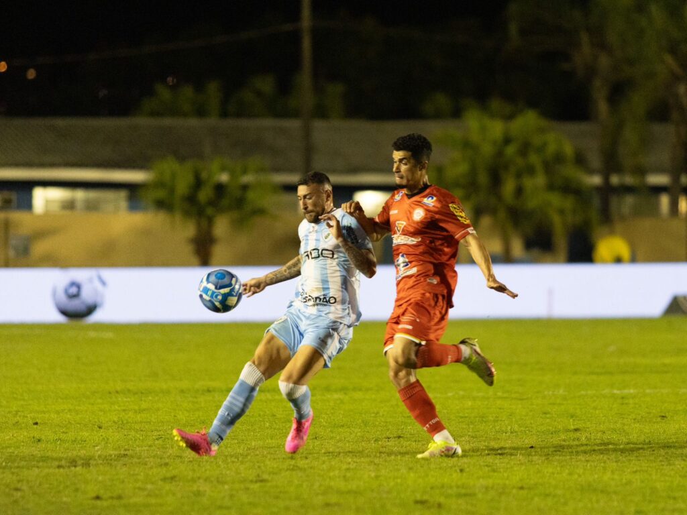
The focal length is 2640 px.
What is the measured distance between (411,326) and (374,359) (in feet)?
57.0

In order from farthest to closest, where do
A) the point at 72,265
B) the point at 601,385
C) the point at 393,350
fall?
1. the point at 72,265
2. the point at 601,385
3. the point at 393,350

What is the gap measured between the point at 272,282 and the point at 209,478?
2.40 metres

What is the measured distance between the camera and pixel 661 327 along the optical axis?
4428cm

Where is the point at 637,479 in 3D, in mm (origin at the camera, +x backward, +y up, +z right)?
(-15008, -1262, 1670)

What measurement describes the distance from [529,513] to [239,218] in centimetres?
6506

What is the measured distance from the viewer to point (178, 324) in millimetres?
46719

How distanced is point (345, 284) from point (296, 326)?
0.42m

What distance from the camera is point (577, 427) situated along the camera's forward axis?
20031 millimetres

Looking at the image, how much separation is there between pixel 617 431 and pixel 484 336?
21407 mm

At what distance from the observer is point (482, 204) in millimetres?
79625

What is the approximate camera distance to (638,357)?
33.9 m

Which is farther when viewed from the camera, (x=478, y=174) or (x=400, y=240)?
(x=478, y=174)

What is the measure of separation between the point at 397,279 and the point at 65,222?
61.1 meters

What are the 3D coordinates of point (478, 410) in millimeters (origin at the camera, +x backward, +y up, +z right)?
(-22484, -1307, 1147)

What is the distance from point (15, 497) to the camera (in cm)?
1373

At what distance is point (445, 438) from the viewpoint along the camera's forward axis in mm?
16437

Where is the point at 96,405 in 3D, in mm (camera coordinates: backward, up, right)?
(-23562, -1322, -2209)

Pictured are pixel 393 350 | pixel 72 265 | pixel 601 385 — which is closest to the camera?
pixel 393 350

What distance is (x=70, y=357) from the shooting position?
3406 cm

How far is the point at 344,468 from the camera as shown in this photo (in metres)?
15.7

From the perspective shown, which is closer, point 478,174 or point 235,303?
point 235,303

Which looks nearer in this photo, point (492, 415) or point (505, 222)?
point (492, 415)
